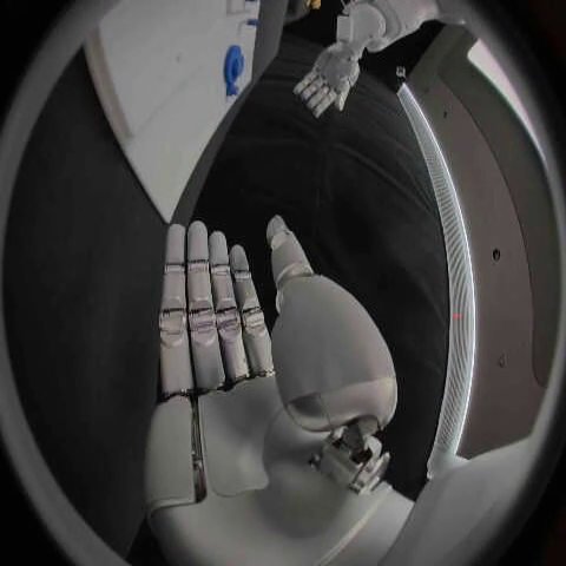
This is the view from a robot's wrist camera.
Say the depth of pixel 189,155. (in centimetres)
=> I'd estimate 18.6 centimetres.
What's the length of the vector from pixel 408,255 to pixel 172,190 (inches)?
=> Straight line: 45.9 inches.
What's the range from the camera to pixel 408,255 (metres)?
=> It's about 0.816 metres away.
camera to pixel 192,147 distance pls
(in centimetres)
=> Roughly 18.7 centimetres from the viewpoint.
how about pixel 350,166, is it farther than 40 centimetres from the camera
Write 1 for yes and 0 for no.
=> 1
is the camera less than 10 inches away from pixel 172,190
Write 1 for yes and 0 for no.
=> 1
